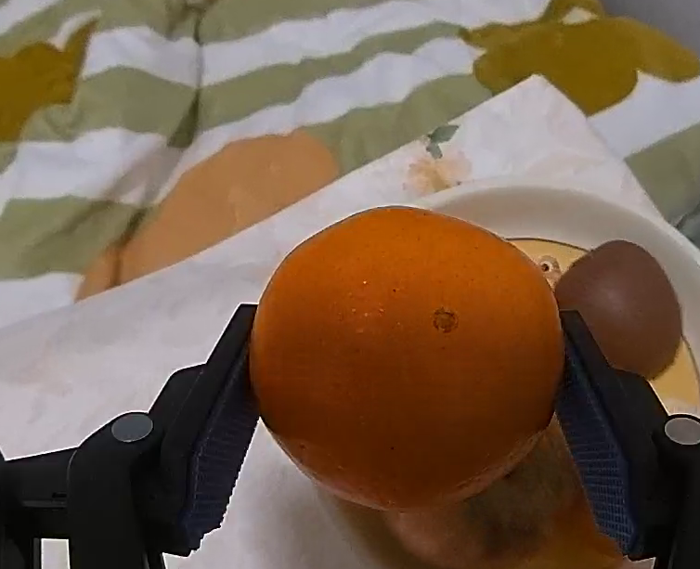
Query: Can you estimate how far the large round orange @ (x=407, y=356) is from the surface at (x=5, y=357)?
Result: 0.246 m
Query: Tell me which of the surface at (x=317, y=269) and the surface at (x=294, y=475) is more distant from the lens.
Result: The surface at (x=294, y=475)
Query: closer one? the surface at (x=49, y=116) / the surface at (x=236, y=361)
Result: The surface at (x=236, y=361)
Query: The surface at (x=328, y=476) and the surface at (x=5, y=357): which is further from the camera?
Result: The surface at (x=5, y=357)
Query: what is distance between the surface at (x=294, y=475) and the surface at (x=49, y=116)
Result: 0.415 m
Query: Give me the range from the camera to the surface at (x=360, y=425).
Result: 0.085 m
Query: how far is the surface at (x=360, y=425) from the surface at (x=317, y=269) in real life
Result: 0.026 m
Query: Q: distance between the surface at (x=328, y=476) and the surface at (x=236, y=361)?
Result: 0.026 m
